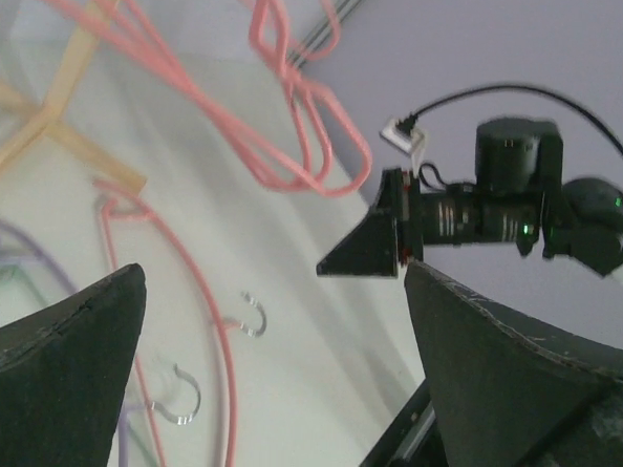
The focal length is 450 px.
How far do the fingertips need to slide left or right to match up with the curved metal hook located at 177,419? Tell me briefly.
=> Roughly 10.4 centimeters left.
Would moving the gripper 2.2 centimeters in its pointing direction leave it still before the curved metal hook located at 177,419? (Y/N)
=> Y.
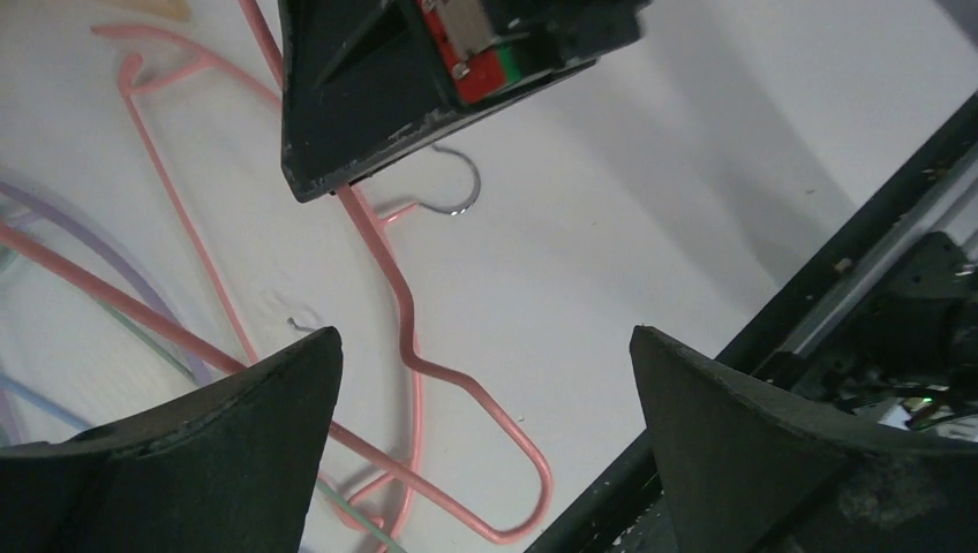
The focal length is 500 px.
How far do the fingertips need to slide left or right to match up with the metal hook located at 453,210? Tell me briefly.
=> Roughly 2.5 centimeters left.
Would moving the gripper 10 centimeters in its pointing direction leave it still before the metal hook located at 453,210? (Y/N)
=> Y.
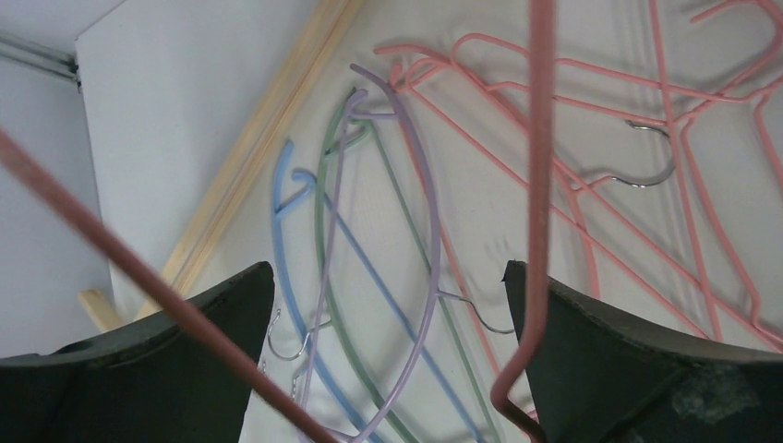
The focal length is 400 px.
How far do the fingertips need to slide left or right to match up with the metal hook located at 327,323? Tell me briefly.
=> Roughly 6.8 centimeters left.
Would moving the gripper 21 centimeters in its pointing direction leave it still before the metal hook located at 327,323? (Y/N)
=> N.
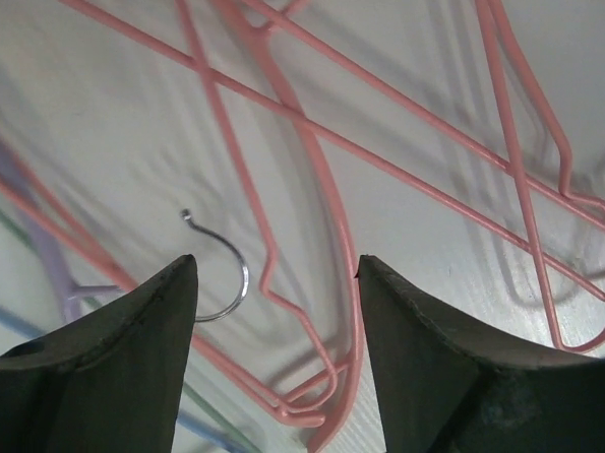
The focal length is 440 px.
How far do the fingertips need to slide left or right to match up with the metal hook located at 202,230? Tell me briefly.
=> Roughly 3.6 centimeters left.
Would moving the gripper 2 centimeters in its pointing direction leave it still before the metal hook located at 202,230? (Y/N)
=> Y.
